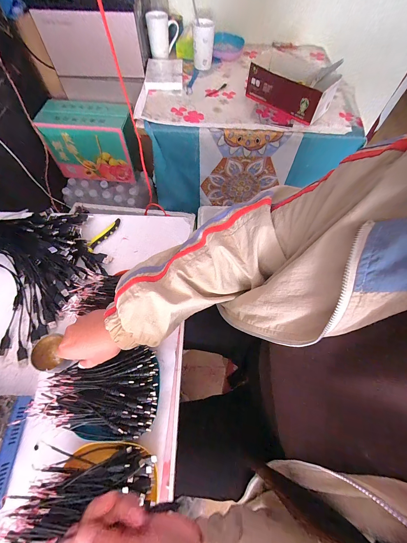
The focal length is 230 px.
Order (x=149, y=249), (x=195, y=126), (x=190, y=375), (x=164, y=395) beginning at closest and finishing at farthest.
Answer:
(x=164, y=395) → (x=149, y=249) → (x=195, y=126) → (x=190, y=375)

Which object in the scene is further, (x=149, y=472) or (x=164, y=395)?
(x=164, y=395)

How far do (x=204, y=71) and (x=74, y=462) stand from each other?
1.151 m

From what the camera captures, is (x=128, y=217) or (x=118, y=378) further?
(x=128, y=217)

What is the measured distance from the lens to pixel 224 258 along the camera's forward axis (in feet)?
1.085

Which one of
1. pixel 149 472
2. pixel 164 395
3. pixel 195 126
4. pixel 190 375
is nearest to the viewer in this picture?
pixel 149 472

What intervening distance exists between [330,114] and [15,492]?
1150 mm

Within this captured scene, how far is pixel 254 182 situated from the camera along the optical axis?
87.9 centimetres

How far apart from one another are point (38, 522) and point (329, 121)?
1081mm

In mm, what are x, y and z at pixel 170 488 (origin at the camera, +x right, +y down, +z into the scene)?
(-48, 312, 334)

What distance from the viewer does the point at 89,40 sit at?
72.6 centimetres

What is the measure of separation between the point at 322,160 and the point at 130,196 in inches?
29.26

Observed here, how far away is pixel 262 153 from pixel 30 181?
814 mm

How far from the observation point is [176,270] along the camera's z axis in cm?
32.1

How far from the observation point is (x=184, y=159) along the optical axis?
2.598 feet

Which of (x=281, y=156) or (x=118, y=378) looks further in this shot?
(x=281, y=156)

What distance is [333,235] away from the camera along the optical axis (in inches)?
8.23

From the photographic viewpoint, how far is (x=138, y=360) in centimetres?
38.0

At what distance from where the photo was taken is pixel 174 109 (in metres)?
0.729

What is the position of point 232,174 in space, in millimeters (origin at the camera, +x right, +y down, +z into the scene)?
(105, -351, 842)

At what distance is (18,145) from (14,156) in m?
0.041

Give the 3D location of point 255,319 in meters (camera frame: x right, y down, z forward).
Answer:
(0.071, 0.066, 0.315)

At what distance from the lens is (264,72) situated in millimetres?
698
